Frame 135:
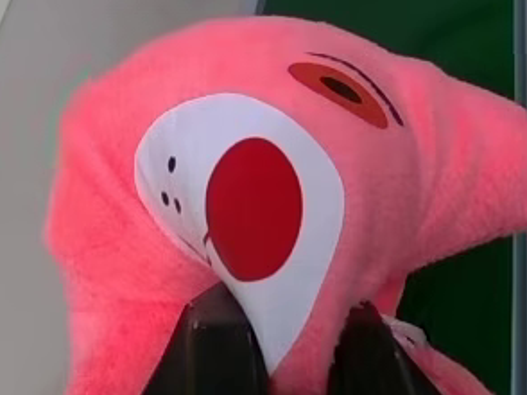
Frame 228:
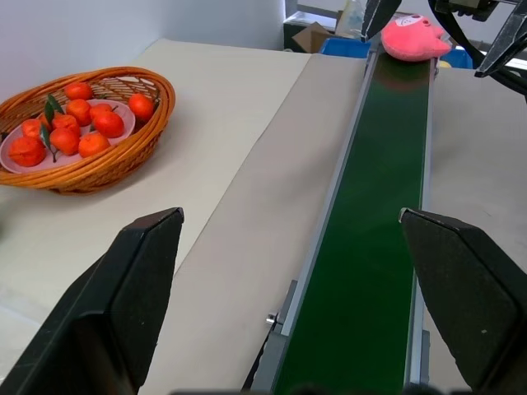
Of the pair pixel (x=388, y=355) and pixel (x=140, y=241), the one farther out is pixel (x=388, y=355).
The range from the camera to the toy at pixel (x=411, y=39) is 46.4 cm.
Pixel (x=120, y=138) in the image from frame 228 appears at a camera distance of 45.5 cm.
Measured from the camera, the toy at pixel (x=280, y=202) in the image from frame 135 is 8.0 cm away.
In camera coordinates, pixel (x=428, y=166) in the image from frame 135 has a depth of 9.9 cm.
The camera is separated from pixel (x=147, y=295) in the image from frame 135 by 10.3 cm.
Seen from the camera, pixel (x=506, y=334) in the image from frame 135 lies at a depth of 15.4 cm.
